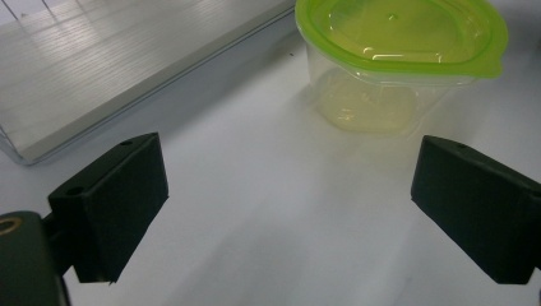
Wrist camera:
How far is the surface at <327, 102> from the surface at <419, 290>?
0.123 m.
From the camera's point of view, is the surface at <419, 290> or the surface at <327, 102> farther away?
The surface at <327, 102>.
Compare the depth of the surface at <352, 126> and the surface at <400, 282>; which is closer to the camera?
The surface at <400, 282>.
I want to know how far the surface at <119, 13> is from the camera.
0.240 m.
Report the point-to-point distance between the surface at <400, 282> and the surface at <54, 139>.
0.204 m.
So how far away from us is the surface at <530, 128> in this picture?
0.180 m.
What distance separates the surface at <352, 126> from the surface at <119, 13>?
0.221 m.
